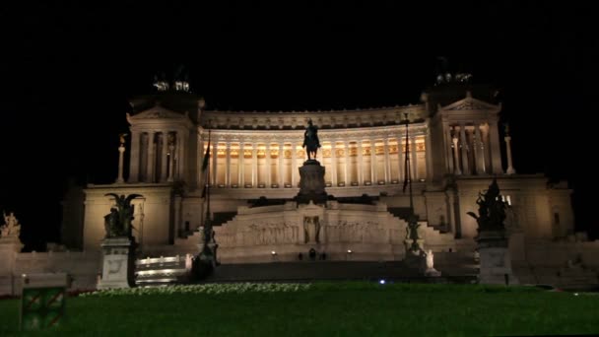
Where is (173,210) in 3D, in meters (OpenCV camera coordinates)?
(-15.21, 5.07, 78.44)

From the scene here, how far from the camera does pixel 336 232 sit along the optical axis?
2488 inches

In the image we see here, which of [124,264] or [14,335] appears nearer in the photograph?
[14,335]

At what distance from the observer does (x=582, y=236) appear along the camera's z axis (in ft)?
202

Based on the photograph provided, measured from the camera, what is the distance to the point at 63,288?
1482 cm

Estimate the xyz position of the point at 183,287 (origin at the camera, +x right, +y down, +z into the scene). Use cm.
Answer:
(-561, 575, 3139)

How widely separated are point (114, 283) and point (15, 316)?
1765cm

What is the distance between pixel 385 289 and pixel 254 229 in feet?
125

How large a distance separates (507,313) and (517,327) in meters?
3.29

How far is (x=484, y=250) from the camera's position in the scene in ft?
125

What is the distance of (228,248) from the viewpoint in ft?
217

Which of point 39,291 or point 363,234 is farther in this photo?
point 363,234

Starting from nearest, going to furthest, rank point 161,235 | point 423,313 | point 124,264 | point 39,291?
point 39,291 < point 423,313 < point 124,264 < point 161,235

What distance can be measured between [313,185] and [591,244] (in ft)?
89.9

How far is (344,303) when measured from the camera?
22422mm

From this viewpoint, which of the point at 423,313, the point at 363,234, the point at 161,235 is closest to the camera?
the point at 423,313

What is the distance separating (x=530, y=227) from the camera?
75375 mm

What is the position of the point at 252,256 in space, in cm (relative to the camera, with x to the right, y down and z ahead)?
(-458, 863, 6338)

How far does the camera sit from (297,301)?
77.1 ft

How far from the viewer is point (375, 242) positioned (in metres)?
65.4

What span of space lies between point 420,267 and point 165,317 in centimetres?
3127

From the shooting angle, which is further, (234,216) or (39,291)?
(234,216)

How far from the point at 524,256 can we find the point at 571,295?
96.9ft
